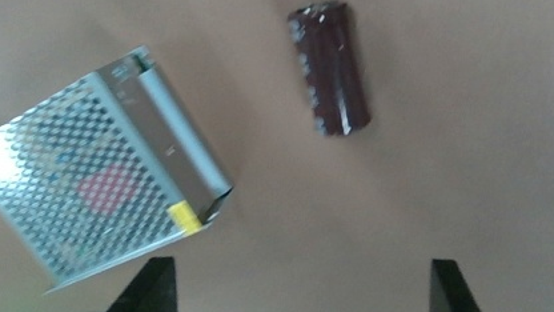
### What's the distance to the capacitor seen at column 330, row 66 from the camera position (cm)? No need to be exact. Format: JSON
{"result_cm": 25}

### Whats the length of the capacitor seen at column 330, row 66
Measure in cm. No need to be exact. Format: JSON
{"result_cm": 7}

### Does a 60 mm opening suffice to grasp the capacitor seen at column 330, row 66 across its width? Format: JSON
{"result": true}

